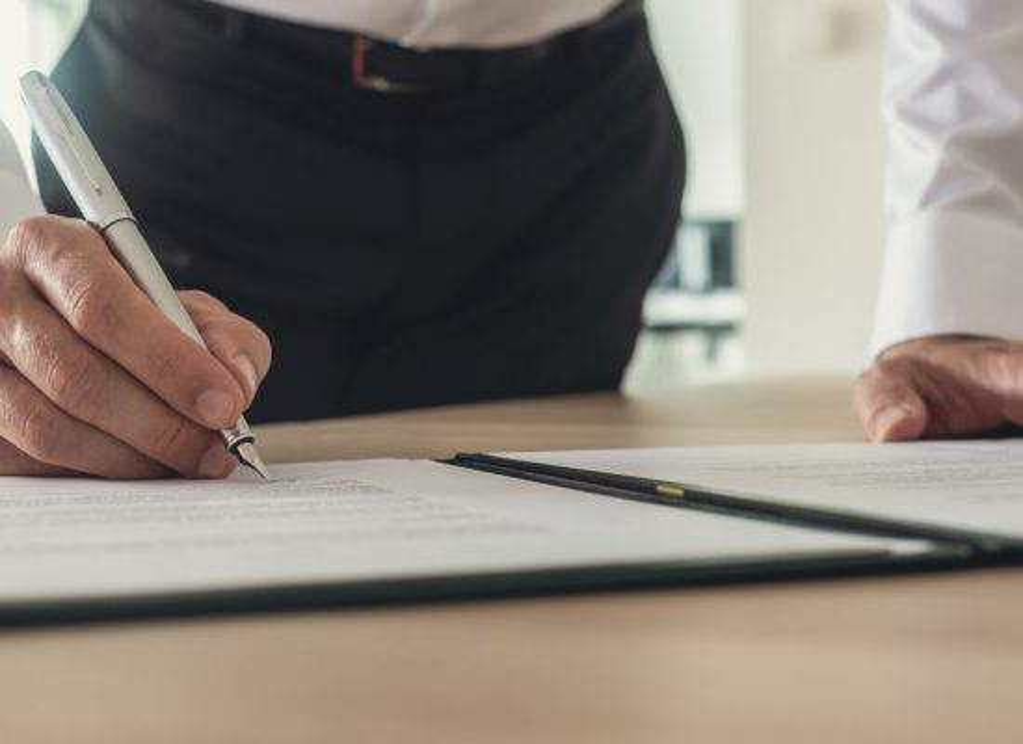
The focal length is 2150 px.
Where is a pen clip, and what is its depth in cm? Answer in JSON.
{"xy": [71, 138], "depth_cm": 71.7}
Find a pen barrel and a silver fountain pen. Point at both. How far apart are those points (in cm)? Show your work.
Pen barrel: pixel (162, 298), depth ≈ 67.7 cm
Silver fountain pen: pixel (114, 222), depth ≈ 68.9 cm
Offset in the image plane ≈ 3.0 cm
Depth offset = 68.9 - 67.7 = 1.2 cm
Distance = sqrt(offset in the image plane^2 + depth offset^2) = sqrt(3.0^2 + 1.2^2) = 3.2 cm
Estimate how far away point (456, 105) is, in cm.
102.7
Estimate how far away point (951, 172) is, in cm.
97.2
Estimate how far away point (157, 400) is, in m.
0.66
